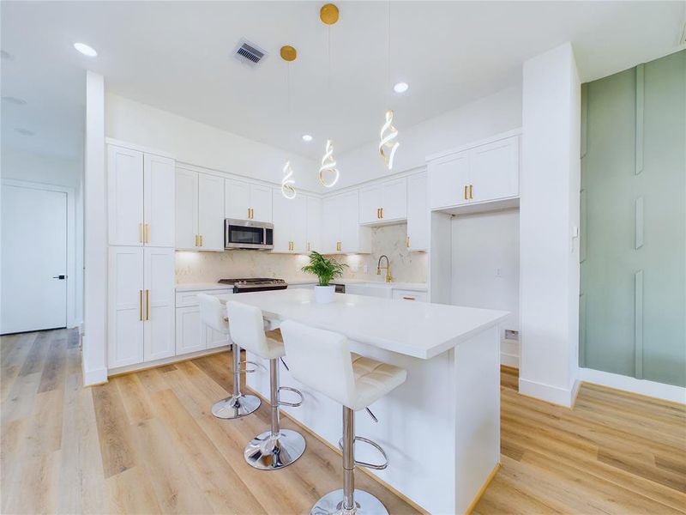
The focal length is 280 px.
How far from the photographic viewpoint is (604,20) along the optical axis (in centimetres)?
217

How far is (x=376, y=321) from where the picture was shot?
1.48m

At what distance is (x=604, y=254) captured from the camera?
9.26 ft

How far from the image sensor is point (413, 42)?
243 cm

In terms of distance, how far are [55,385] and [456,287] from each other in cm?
455

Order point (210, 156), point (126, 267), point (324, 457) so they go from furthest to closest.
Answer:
point (210, 156), point (126, 267), point (324, 457)

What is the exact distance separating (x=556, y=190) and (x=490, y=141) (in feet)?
2.84

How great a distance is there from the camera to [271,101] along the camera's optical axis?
3.36 meters

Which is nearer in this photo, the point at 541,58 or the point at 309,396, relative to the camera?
the point at 309,396

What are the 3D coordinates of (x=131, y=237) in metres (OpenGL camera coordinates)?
(-2.33, 0.22, -3.12)

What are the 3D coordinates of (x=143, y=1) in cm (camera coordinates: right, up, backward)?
(-145, 186, -206)

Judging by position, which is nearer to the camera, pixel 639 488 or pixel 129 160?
pixel 639 488

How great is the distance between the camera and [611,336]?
2.79 metres

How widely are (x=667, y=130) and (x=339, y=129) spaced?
3.43 meters

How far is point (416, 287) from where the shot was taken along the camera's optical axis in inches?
148

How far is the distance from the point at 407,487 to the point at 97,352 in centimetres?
317

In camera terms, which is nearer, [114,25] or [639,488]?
[639,488]

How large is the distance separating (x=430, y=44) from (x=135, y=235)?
3.52 m

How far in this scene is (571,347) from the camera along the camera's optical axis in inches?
97.9

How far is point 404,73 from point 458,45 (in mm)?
542

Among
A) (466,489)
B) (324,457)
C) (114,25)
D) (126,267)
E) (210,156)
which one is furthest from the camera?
(210,156)

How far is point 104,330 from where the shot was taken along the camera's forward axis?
2934mm

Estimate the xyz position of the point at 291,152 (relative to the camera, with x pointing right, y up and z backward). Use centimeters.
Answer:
(-91, 184, -496)
